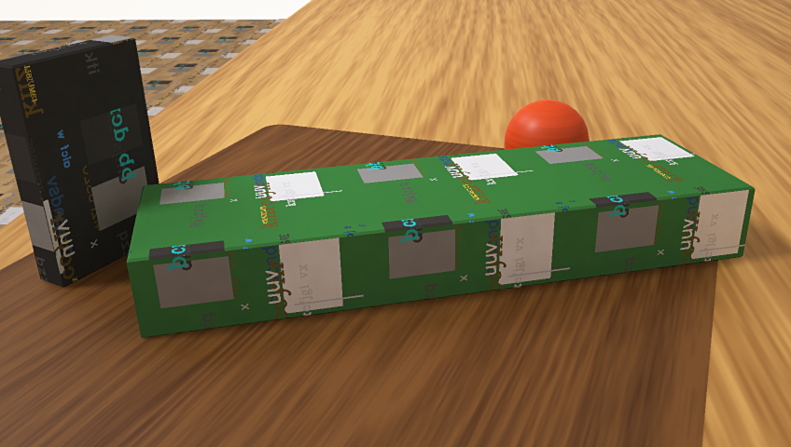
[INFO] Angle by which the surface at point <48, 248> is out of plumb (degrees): 0
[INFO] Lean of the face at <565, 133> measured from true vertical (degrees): 28
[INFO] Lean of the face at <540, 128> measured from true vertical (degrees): 37
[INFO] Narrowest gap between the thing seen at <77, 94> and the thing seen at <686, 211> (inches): 0.3
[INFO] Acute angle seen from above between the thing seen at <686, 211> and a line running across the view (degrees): 13
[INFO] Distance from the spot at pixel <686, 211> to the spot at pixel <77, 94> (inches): 8.9
